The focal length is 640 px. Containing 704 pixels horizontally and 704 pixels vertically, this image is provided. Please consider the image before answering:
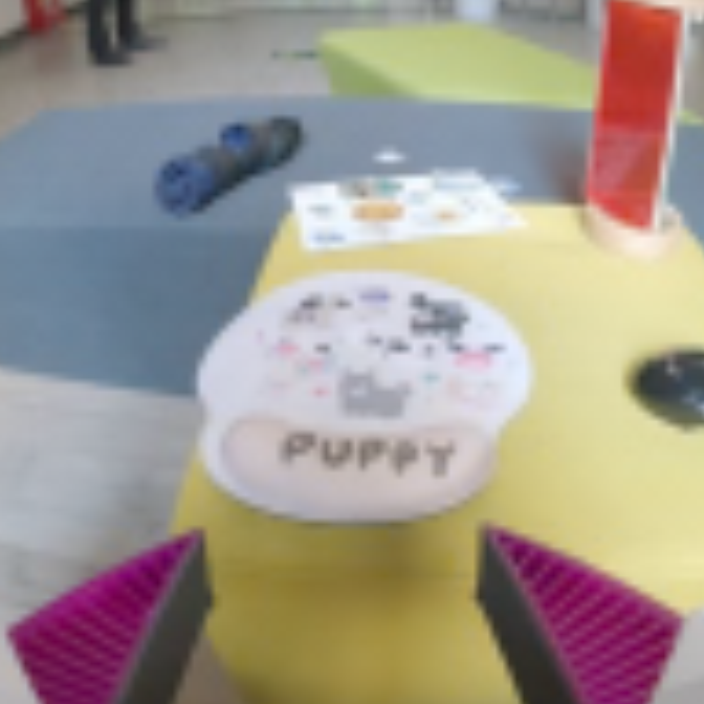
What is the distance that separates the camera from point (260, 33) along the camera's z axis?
3.735 metres

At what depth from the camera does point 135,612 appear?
121 millimetres

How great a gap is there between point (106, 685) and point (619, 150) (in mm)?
479

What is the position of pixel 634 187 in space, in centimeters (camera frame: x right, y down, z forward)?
(21.8, -12.2, 44.9)

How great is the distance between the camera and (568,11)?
4152 millimetres

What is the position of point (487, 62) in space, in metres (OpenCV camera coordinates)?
(0.311, -0.642, 1.315)

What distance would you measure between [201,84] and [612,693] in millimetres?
3096

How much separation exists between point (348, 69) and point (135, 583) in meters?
1.427

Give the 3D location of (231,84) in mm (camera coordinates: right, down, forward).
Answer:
(-563, -1239, 2774)

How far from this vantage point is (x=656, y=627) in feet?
0.338

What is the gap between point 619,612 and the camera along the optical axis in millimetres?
113

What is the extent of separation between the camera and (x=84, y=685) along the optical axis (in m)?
0.090

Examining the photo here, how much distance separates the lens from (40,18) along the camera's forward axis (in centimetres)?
453.4

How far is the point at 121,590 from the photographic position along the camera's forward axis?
0.127 metres

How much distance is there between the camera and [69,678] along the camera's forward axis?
0.297 feet
